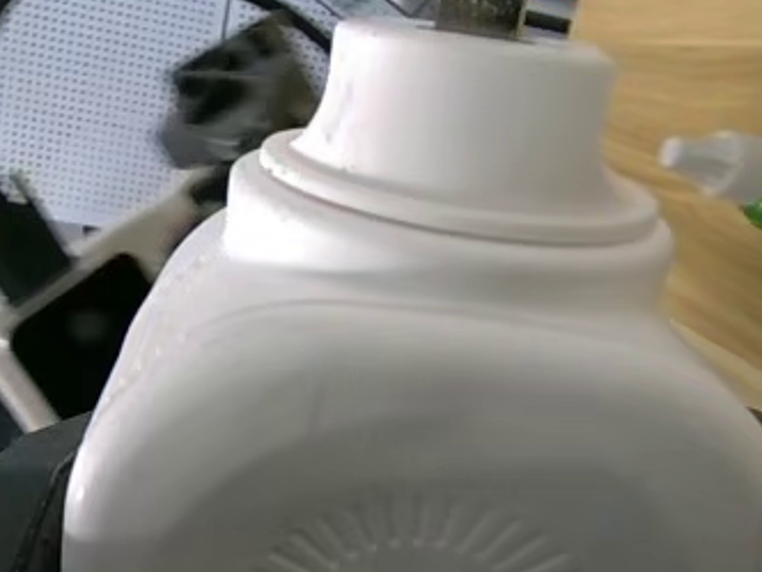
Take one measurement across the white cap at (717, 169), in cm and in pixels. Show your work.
Physical size ≈ 2.5 cm
Edges: (710, 195), (730, 131)
Size in pixels = √((730 - 710)² + (195 - 131)²) = 67 px
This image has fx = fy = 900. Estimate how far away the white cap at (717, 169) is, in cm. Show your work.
Distance from the camera = focal length × physical size / size in pixels = 900 × 2.5 / 67 = 33.6 cm
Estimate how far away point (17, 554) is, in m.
0.068
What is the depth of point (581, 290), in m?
0.065
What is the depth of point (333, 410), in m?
0.062
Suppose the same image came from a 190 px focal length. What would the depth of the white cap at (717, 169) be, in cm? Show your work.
Distance from the camera = focal length × physical size / size in pixels = 190 × 2.5 / 67 = 7.1 cm
